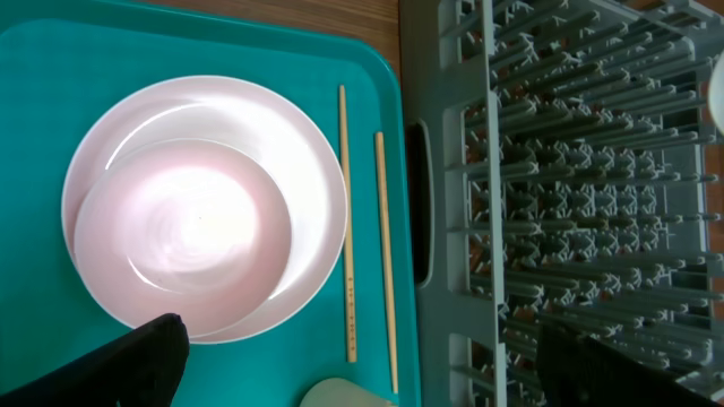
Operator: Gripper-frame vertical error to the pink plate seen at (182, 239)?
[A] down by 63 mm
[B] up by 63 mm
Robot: [A] down by 63 mm
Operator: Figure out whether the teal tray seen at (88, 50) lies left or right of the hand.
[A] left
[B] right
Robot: [A] left
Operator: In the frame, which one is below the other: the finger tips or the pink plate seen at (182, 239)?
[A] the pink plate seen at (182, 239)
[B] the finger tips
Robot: [B] the finger tips
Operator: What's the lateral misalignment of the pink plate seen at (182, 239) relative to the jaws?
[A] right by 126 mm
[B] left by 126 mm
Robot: [B] left by 126 mm
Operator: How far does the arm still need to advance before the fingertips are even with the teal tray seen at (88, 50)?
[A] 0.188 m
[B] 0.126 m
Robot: [A] 0.188 m
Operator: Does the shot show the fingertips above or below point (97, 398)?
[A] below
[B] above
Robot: [B] above
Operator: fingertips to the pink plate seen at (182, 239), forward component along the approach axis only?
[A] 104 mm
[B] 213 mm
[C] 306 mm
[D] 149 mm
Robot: [D] 149 mm
